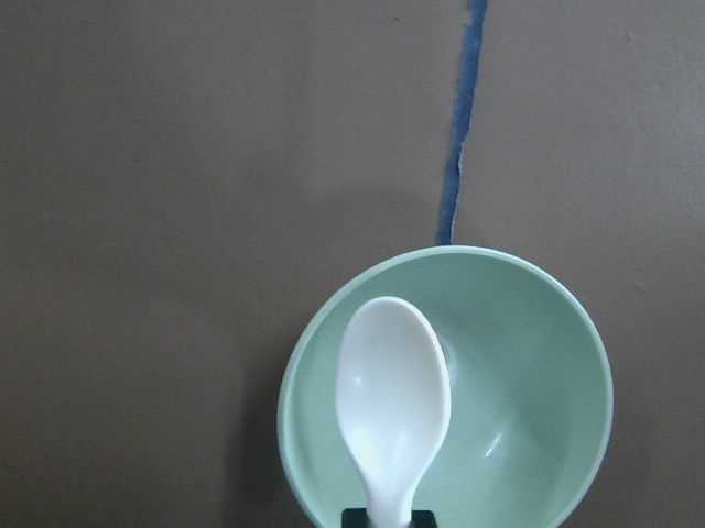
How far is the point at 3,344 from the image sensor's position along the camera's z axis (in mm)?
239

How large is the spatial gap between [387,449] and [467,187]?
0.148 metres

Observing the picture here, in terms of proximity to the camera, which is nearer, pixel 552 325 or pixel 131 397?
pixel 552 325

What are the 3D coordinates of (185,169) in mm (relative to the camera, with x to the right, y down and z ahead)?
(-78, -46, 240)

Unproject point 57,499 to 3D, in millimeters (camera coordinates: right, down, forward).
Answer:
(-144, 114, 248)

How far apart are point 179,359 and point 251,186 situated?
3.56 inches

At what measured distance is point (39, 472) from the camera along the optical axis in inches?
9.69

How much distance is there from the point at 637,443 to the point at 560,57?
207mm

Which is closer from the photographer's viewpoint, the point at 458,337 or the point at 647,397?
the point at 458,337

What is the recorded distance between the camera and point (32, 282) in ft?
0.781

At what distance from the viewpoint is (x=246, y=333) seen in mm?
250

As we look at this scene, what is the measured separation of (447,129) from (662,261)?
0.438ft

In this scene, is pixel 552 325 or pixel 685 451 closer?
pixel 552 325

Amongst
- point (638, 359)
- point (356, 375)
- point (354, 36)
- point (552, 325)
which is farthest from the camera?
point (638, 359)

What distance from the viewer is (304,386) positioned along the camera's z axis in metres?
0.214

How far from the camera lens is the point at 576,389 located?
0.726ft

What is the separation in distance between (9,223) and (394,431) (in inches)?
7.95

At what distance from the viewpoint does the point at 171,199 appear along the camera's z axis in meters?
0.241

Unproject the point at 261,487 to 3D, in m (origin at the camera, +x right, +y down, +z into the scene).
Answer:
(-0.046, 0.111, 0.257)

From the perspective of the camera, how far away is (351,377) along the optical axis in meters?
0.156

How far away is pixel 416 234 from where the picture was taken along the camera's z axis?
9.98 inches

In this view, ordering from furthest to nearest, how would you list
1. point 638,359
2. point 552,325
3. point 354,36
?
point 638,359
point 354,36
point 552,325

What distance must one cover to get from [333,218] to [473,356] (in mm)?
97
